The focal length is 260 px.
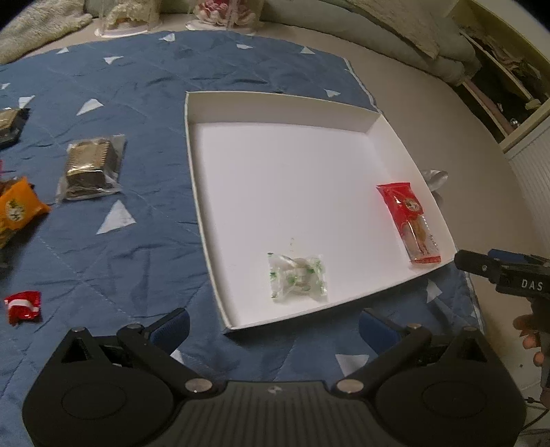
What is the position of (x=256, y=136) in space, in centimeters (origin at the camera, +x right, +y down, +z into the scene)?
(-2.4, -15.5, 32.2)

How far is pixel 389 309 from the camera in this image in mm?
277

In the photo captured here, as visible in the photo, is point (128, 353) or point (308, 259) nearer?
point (128, 353)

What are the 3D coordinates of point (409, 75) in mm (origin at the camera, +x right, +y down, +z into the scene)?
(542, -711, 750)

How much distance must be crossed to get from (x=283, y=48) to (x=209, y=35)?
172mm

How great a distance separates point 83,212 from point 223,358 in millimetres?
208

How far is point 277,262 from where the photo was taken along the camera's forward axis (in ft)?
0.82

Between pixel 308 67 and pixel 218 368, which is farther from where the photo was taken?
pixel 308 67

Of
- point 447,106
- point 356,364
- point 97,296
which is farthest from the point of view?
point 447,106

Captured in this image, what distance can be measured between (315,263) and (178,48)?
0.48 meters

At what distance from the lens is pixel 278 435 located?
0.144ft

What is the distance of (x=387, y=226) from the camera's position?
1.090 ft

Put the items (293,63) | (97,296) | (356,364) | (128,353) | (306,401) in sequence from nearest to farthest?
(306,401), (128,353), (97,296), (356,364), (293,63)

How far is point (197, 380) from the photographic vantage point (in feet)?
0.21

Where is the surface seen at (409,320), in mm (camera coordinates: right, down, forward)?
(167, 85, 280)

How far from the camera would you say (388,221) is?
0.34 metres

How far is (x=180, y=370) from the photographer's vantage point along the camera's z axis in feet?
0.22

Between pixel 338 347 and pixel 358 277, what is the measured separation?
0.09 metres

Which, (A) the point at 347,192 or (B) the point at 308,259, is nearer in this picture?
(B) the point at 308,259

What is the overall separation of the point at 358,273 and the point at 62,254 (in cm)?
32.3

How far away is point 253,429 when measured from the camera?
0.150 feet

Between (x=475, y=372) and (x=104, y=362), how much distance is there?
0.12 m

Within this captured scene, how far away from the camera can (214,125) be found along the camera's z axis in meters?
0.31
